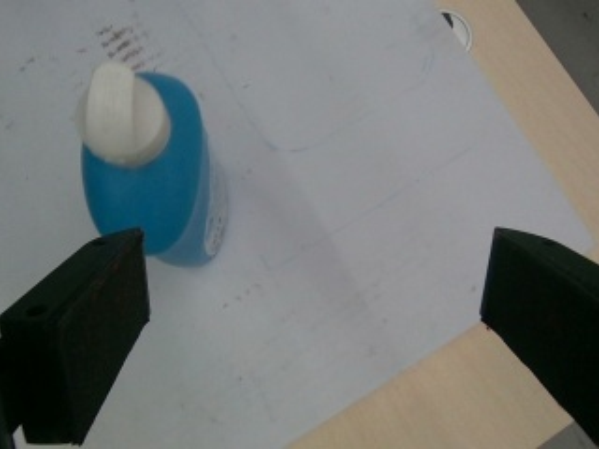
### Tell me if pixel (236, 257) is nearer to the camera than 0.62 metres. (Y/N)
Y

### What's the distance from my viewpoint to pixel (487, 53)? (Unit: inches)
The distance from the camera to pixel (487, 53) is 15.9 inches.

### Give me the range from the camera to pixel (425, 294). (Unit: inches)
The depth of pixel (425, 294) is 13.5 inches.

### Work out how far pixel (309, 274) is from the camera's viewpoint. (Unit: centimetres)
The distance from the camera to pixel (309, 274) is 33.5 centimetres.

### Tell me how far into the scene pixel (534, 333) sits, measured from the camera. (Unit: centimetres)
Pixel (534, 333) lies at roughly 8.4 centimetres from the camera.

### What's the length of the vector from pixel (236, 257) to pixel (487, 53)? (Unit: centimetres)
The estimated distance from pixel (487, 53) to pixel (236, 257) is 31.1 centimetres.

